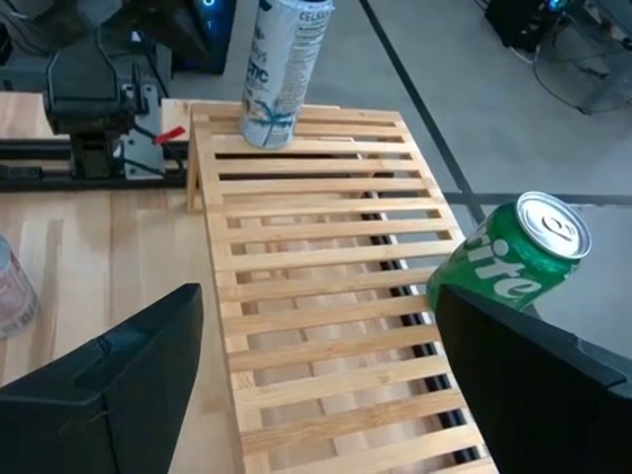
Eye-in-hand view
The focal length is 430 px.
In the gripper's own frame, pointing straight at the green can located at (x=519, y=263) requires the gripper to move down.
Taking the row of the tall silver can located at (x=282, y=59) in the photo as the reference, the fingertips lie below it.
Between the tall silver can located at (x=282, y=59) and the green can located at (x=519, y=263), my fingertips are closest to the green can.
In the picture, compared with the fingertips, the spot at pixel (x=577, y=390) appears lower.
